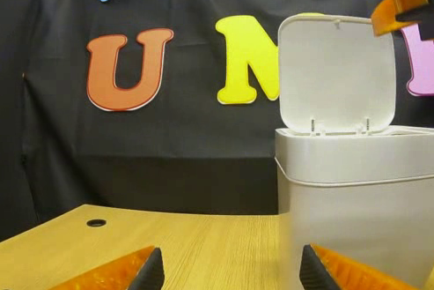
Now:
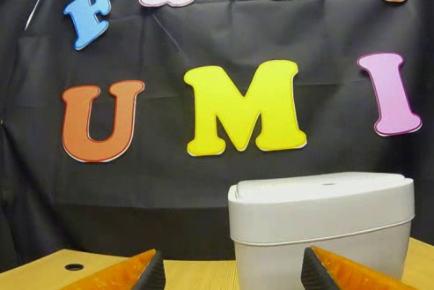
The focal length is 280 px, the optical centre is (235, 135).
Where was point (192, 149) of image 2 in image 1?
[222, 97]
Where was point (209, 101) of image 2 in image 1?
[240, 50]
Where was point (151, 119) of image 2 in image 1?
[181, 67]
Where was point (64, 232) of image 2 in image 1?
[87, 185]
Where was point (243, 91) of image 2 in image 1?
[276, 40]
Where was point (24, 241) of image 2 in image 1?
[44, 196]
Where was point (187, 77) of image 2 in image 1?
[218, 25]
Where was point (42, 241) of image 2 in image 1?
[63, 196]
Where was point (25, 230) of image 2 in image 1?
[46, 185]
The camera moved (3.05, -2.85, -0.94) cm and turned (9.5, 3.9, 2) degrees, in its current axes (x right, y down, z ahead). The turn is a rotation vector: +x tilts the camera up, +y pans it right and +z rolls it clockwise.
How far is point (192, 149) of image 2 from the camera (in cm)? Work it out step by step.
In image 1: (222, 97)
Lens distortion: too large to triangulate
Depth ≈ 73.0 cm
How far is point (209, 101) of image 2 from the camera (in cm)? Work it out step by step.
In image 1: (240, 50)
Lens distortion: too large to triangulate
Depth ≈ 75.5 cm
